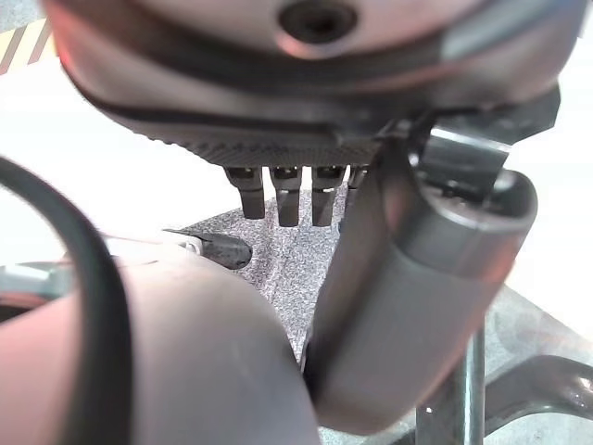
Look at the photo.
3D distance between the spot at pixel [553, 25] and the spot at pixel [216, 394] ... 0.094 meters.
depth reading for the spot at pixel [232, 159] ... 0.081 meters.
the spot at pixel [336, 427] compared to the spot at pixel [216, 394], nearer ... The spot at pixel [216, 394].
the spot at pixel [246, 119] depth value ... 0.059 meters.
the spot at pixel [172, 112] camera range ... 0.058 meters.
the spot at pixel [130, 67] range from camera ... 0.050 meters.
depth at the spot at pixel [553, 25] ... 0.041 meters.
